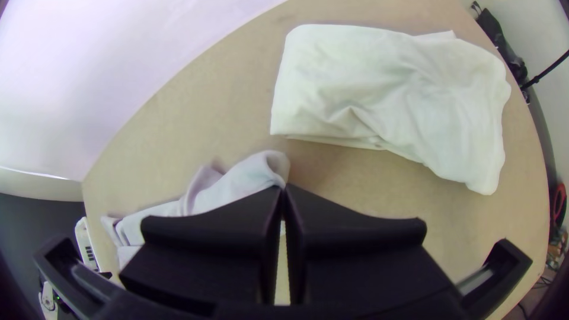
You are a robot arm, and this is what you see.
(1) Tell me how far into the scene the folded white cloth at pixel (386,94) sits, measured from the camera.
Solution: 19.0 centimetres
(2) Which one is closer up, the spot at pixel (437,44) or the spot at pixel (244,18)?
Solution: the spot at pixel (437,44)
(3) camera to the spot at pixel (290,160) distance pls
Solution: 24.8 centimetres
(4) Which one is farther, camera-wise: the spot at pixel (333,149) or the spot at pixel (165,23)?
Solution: the spot at pixel (165,23)
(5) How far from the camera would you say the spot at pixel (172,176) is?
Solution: 30.3 centimetres
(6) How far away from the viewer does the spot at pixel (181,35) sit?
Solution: 37.6 centimetres
